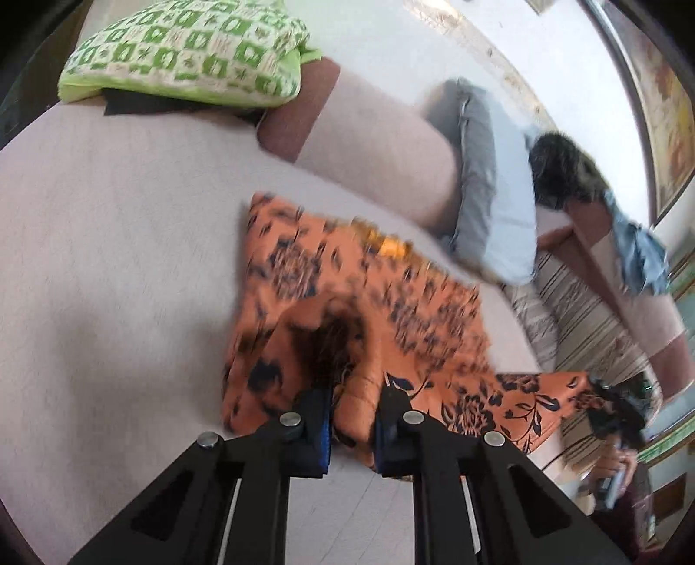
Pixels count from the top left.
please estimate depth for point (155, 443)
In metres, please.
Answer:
0.144 m
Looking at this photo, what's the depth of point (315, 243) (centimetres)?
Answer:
33.1 cm
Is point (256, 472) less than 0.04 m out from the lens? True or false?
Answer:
False
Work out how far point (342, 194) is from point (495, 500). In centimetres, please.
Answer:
55.0 cm
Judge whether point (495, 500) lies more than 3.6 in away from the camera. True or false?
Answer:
False
